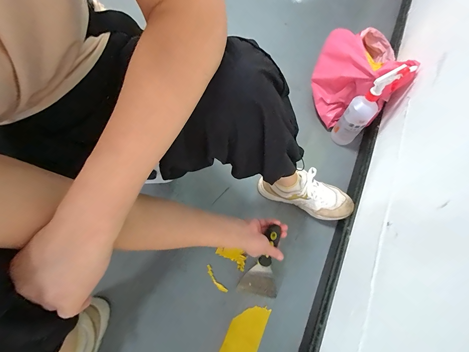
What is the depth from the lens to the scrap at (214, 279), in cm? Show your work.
Edges: (206, 265), (226, 292)
Physical size parallel to the image plane ≈ 8.4 cm
Size in pixels = sqrt((226 - 206)^2 + (292 - 265)^2) = 34 px
Focal length ≈ 220 px
Distance = focal length * physical size / size in pixels = 220 * 8.4 / 34 = 54.4 cm
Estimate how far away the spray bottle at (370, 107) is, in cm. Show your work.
Edges: (411, 60), (335, 143)
Physical size parallel to the image plane ≈ 32.6 cm
Size in pixels = sqrt((411 - 335)^2 + (143 - 60)^2) = 113 px
Distance = focal length * physical size / size in pixels = 220 * 32.6 / 113 = 63.5 cm
